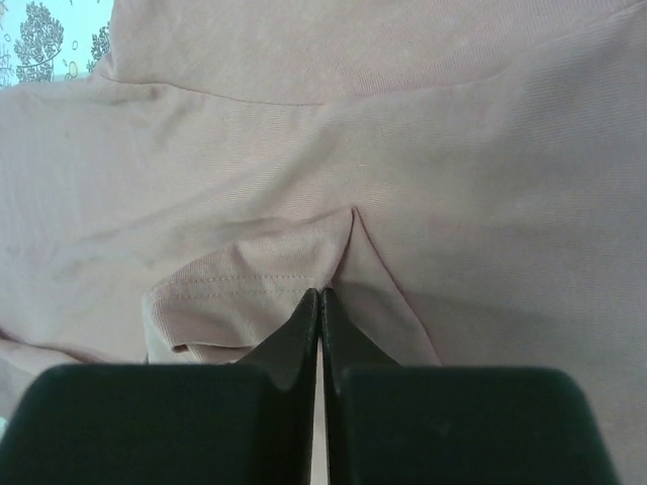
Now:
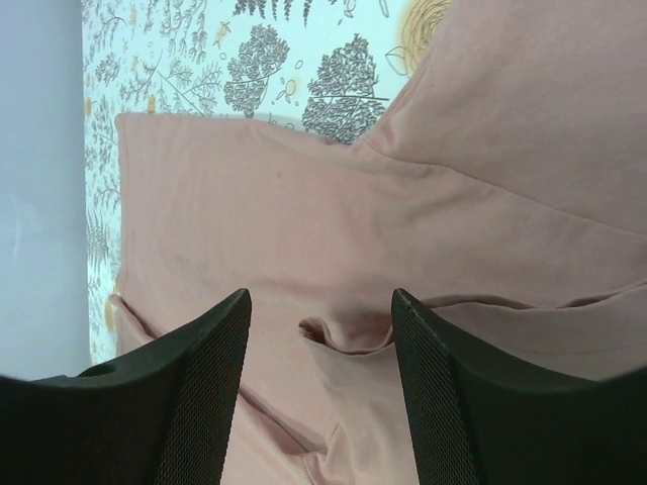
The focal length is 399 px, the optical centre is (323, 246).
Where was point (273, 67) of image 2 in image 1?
[54, 48]
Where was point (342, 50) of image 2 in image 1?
[106, 28]
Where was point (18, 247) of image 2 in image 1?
out of view
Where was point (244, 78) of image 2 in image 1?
[31, 61]
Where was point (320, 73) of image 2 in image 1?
[94, 53]
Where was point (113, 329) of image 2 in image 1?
out of view
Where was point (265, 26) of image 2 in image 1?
[37, 4]
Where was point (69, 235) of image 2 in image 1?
out of view
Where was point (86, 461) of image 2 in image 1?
on the gripper
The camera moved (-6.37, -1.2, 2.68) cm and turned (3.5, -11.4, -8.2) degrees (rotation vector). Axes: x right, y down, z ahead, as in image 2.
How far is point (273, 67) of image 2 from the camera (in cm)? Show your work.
Same point in image 1: (54, 48)
Lens distortion: small
With the camera's turn undone = (54, 48) rotated by (-3.5, 11.4, 8.2) degrees = (187, 68)
Disparity in x = 187 - 273 = -86 px
Pixels from centre = 187 - 323 = -136 px
Depth = (focal length × move right - pixels from centre × move ahead) / disparity = (399 × (-6.37) - (-136) × 2.68) / (-86) = (-2541.63 - (-364.48)) / (-86) = -2177.15 / (-86) = 25.3 cm
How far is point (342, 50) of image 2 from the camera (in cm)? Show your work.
Same point in image 1: (106, 28)
Lens distortion: small
With the camera's turn undone = (106, 28) rotated by (-3.5, 11.4, 8.2) degrees = (232, 53)
Disparity in x = 232 - 342 = -110 px
Pixels from centre = 232 - 323 = -91 px
Depth = (focal length × move right - pixels from centre × move ahead) / disparity = (399 × (-6.37) - (-91) × 2.68) / (-110) = (-2541.63 - (-243.88)) / (-110) = -2297.75 / (-110) = 20.9 cm
